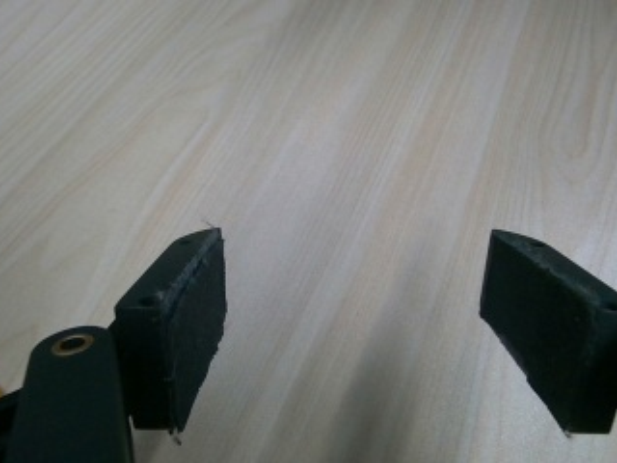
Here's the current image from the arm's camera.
**Question:** What distance is the spot at <346, 97> from the camera at? No need to be exact.
**Answer:** 20 cm.

**Question:** Depth check: which is nearer the camera, the spot at <610, 323> or the spot at <442, 176>?
**Answer:** The spot at <610, 323>.

**Question:** What's the range from the camera to the spot at <53, 49>? No need to be exact.
**Answer:** 23 cm.

**Question:** Let me know the depth of the spot at <508, 382>. No need to be exact.
**Answer:** 13 cm.

**Question:** how far away is the spot at <388, 137> from the camera in this shot
No need to be exact.
**Answer:** 19 cm.

**Question:** From this vantage point, how far off is the spot at <66, 103>? No need to be exact.
**Answer:** 21 cm.

**Question:** Judging from the image, how far is the spot at <346, 97> from the spot at <508, 382>? No need to be exact.
**Answer:** 14 cm.

